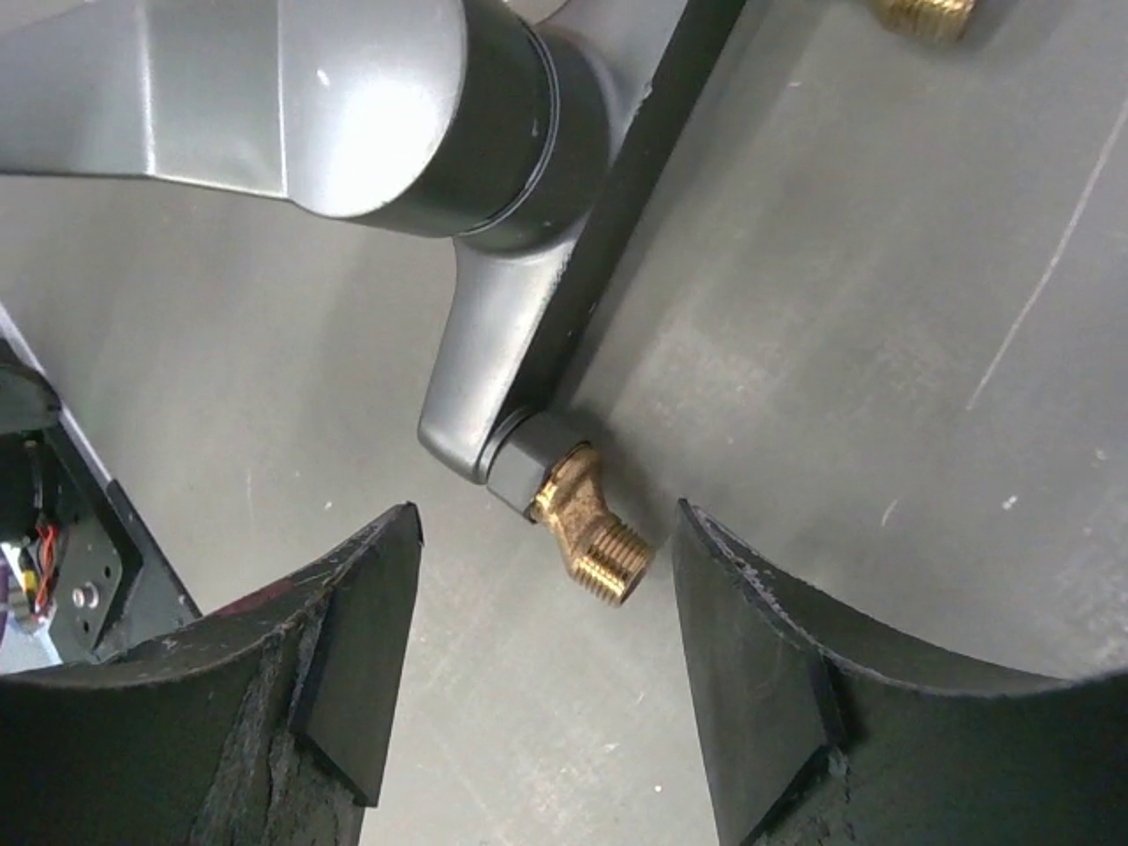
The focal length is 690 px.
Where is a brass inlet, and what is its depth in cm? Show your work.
Location: (608, 556)
Edge pixels: (553, 467), (633, 589)
Size in pixels = √((633 - 553)² + (589 - 467)²) = 146 px
Actual size ≈ 3.7 cm
Distance from the camera = focal length × actual size / size in pixels = 690 × 3.7 / 146 = 17.5 cm
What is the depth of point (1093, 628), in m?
0.14
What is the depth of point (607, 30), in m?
0.15
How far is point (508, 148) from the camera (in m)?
0.13
